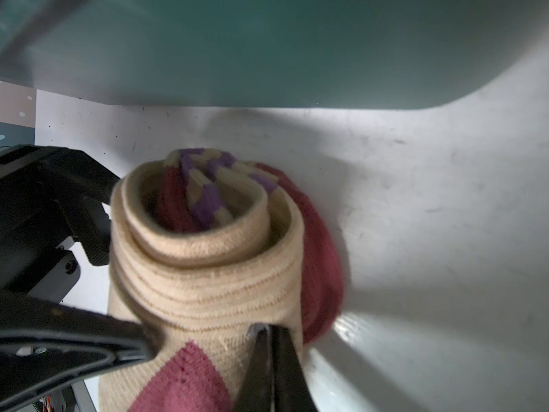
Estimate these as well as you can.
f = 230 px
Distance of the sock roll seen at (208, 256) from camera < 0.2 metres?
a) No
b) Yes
b) Yes
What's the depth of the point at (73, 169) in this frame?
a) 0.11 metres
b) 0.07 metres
a) 0.11 metres
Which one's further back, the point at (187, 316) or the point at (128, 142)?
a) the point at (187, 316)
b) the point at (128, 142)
b) the point at (128, 142)
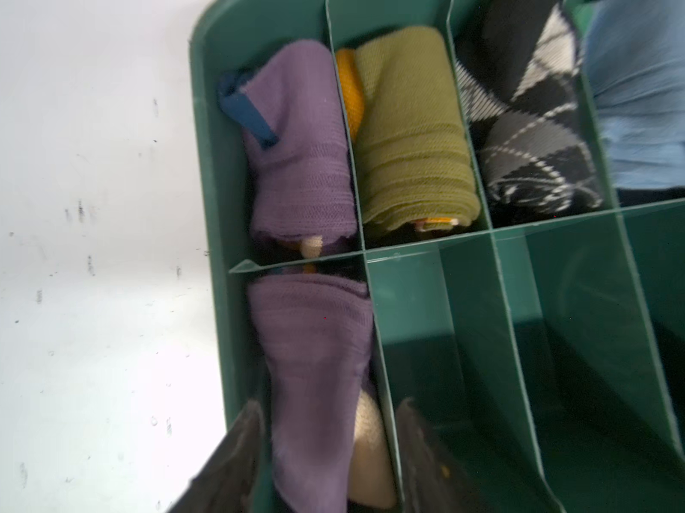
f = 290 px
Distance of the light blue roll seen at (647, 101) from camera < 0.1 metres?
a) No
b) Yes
a) No
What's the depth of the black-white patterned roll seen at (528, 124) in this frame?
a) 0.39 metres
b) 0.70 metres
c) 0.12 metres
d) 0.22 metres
c) 0.12 metres
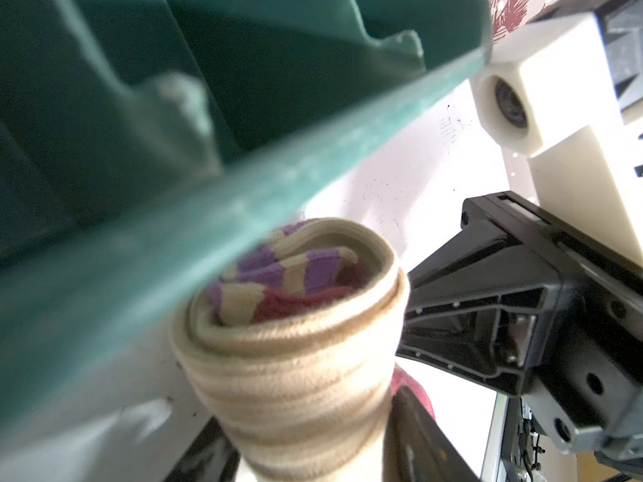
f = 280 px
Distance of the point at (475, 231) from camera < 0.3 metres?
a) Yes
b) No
a) Yes
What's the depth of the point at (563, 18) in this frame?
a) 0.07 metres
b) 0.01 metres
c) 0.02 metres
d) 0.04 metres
a) 0.07 metres
